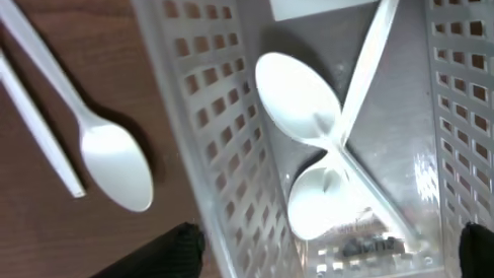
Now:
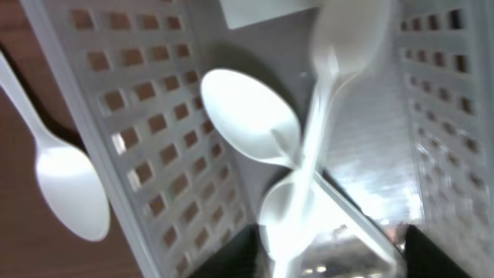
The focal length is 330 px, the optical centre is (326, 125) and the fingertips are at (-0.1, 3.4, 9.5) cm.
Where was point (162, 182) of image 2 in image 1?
[224, 160]
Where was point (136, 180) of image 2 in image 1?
[207, 157]
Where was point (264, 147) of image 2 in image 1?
[307, 128]
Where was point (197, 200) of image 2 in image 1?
[246, 178]
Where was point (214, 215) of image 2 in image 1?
[257, 193]
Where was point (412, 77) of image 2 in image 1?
[442, 73]
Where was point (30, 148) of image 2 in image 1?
[72, 126]
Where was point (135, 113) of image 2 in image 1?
[206, 95]
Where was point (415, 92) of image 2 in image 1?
[444, 87]
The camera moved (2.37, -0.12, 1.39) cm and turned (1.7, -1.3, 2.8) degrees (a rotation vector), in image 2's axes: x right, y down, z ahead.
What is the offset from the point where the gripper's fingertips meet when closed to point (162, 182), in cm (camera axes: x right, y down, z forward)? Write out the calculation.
In image 1: (224, 160)
Lens distortion: small
With the camera's turn undone = (224, 160) rotated by (-1.7, 1.3, -2.8) degrees = (234, 174)
Shift in x = 234 - 162 = 72 px
Pixels from centre = 234 - 326 = -92 px
Depth = (focal length * move right - pixels from centre * move ahead) / shift = (330 * 2.37 - (-92) * 1.39) / 72 = (782.1 - (-127.88)) / 72 = 909.98 / 72 = 12.6 cm
Right of the camera = (x - centre x) * depth / focal length = (162 - 326) * 12.6 / 330 = -6.3 cm
Down from the camera = (y - centre y) * depth / focal length = (182 - 125) * 12.6 / 330 = 2.2 cm
Offset = (right, down, depth) - fingertips = (-6.3, 2.2, 12.6) - (-0.1, 3.4, 9.5) = (-6.2, -1.2, 3.1) cm
Between the fingers? no
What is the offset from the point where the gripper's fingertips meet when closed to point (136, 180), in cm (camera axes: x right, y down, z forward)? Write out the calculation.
In image 1: (207, 157)
Lens distortion: small
With the camera's turn undone = (207, 157) rotated by (-1.7, 1.3, -2.8) degrees = (217, 172)
Shift in x = 217 - 136 = 81 px
Pixels from centre = 217 - 326 = -109 px
Depth = (focal length * move right - pixels from centre * move ahead) / shift = (330 * 2.37 - (-109) * 1.39) / 81 = (782.1 - (-151.51)) / 81 = 933.61 / 81 = 11.5 cm
Right of the camera = (x - centre x) * depth / focal length = (136 - 326) * 11.5 / 330 = -6.6 cm
Down from the camera = (y - centre y) * depth / focal length = (180 - 125) * 11.5 / 330 = 1.9 cm
Offset = (right, down, depth) - fingertips = (-6.6, 1.9, 11.5) - (-0.1, 3.4, 9.5) = (-6.5, -1.5, 2.0) cm
Between the fingers? no
